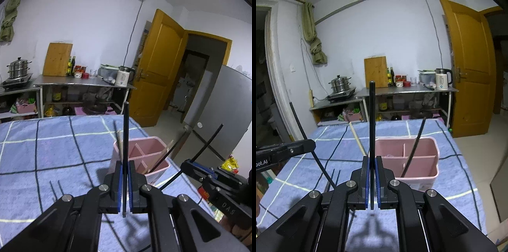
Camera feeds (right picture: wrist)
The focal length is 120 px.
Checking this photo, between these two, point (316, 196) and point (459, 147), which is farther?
point (459, 147)

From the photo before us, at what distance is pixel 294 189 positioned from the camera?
29.7 centimetres

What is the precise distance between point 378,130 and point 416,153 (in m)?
0.324

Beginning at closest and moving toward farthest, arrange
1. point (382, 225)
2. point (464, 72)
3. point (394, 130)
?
point (382, 225), point (394, 130), point (464, 72)

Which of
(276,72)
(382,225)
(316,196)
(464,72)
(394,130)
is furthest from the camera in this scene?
(464,72)

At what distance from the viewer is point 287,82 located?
95.2 centimetres

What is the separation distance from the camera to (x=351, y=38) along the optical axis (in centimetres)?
132.4

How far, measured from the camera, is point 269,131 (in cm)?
222.1

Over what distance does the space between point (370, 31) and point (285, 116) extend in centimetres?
157.0

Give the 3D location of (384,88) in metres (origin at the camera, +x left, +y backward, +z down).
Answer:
(-0.037, -1.500, -0.489)

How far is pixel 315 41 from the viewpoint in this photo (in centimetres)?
123.1

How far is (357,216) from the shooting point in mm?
232

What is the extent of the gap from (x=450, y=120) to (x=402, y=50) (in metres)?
1.145

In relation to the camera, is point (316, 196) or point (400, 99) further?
point (400, 99)

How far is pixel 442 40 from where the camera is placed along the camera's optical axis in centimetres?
121.4

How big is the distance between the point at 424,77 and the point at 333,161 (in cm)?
141.3

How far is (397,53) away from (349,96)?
88.3 cm

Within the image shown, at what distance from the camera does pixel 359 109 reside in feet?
4.564

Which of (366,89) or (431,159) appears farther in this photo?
(366,89)

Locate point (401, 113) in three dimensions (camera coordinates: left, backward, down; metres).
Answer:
(-0.272, -1.659, -0.181)

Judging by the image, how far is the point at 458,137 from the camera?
1.513 metres

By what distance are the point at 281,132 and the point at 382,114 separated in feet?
5.973

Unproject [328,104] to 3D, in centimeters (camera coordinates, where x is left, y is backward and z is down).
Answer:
(64.5, -132.7, -26.5)
